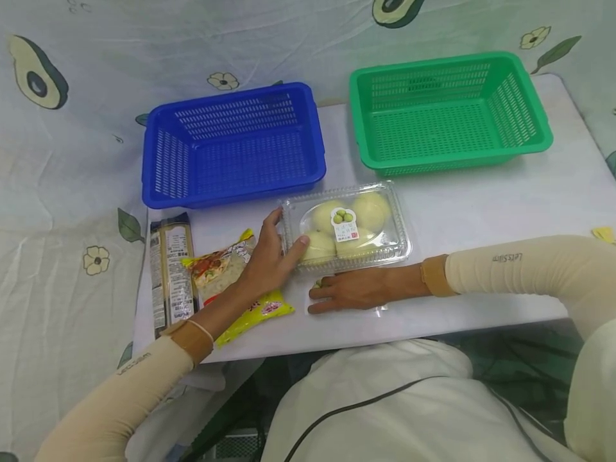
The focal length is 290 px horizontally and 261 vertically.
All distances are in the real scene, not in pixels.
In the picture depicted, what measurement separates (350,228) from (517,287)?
0.260 m

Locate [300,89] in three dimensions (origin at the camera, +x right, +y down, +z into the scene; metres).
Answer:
(-0.014, -0.335, 0.634)

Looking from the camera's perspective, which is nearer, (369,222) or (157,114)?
(369,222)

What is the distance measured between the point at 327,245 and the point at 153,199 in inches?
13.40

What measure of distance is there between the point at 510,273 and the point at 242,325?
446 mm

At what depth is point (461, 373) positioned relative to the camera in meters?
0.514

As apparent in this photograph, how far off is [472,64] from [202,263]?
2.330ft

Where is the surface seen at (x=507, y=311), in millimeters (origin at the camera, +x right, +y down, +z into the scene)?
(365, 165, 497)

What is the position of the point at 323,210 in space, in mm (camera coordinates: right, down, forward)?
(30, -42, 552)

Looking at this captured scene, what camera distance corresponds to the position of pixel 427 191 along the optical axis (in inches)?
23.30

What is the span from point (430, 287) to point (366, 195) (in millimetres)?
224

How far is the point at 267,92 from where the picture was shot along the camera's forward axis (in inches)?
25.38

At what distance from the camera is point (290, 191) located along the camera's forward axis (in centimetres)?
63.9

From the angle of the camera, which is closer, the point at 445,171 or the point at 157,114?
the point at 445,171

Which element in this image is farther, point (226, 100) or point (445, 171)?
point (226, 100)

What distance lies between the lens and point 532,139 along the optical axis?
1.654 ft

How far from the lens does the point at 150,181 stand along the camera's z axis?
59.3cm

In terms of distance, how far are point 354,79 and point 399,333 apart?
559mm

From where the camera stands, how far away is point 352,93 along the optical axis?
584 mm

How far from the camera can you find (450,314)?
1.667 feet

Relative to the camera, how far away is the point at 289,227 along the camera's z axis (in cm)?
52.5
